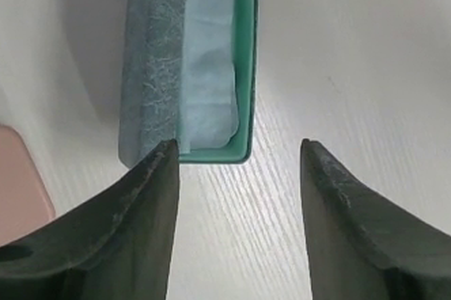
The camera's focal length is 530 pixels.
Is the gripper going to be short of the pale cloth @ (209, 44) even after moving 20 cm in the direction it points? Nope
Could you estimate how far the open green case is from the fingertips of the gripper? 11.5 cm
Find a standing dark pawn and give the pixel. Can't see any standing dark pawn
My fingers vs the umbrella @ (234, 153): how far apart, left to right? Can't see any umbrella
